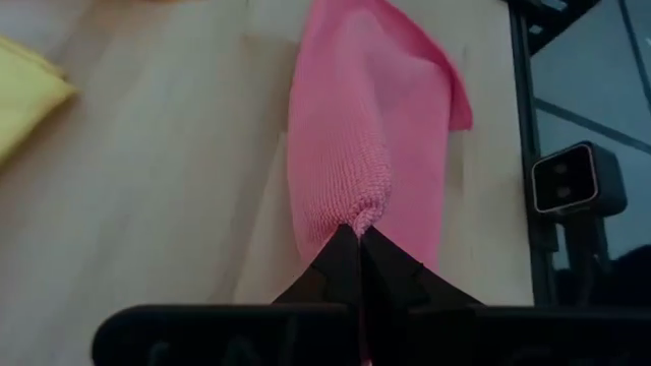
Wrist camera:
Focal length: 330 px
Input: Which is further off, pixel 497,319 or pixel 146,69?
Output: Pixel 146,69
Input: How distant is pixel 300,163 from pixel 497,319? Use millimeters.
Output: 113 mm
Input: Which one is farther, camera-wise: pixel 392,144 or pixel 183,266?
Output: Pixel 392,144
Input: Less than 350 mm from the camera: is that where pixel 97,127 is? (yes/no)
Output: Yes
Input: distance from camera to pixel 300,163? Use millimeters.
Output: 141 mm
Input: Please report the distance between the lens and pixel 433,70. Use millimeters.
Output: 242 mm
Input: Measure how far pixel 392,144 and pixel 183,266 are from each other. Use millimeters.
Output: 139 mm
